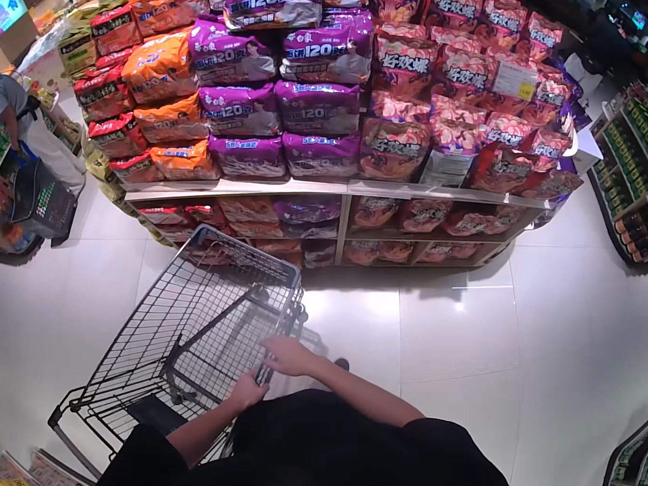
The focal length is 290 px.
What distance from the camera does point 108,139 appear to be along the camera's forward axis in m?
0.667

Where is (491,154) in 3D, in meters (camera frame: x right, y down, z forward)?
(0.473, -0.253, 0.701)

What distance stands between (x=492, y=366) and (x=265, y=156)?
1.587m

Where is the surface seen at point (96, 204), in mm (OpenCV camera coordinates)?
(-1761, -304, 1738)

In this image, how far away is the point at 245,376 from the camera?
634mm

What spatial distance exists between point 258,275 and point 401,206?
60.4cm

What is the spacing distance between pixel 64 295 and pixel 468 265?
237.9cm

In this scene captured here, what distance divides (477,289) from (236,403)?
148.9 centimetres

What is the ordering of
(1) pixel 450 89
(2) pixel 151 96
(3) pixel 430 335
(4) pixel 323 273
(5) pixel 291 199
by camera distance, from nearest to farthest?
(2) pixel 151 96 → (1) pixel 450 89 → (5) pixel 291 199 → (3) pixel 430 335 → (4) pixel 323 273

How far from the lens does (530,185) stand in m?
0.753

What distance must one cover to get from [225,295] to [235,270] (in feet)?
0.339

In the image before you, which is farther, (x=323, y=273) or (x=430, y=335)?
(x=323, y=273)

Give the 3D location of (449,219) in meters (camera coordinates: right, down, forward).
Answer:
(0.486, -0.091, 1.056)

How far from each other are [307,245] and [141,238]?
1264mm

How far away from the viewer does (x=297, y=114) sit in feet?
2.257

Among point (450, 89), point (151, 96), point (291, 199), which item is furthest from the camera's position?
point (291, 199)

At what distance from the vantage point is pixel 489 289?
154.8cm

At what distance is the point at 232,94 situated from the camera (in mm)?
633

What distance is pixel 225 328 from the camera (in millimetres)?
1028

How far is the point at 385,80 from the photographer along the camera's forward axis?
69.3 cm

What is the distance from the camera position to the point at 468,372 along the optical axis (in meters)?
1.357
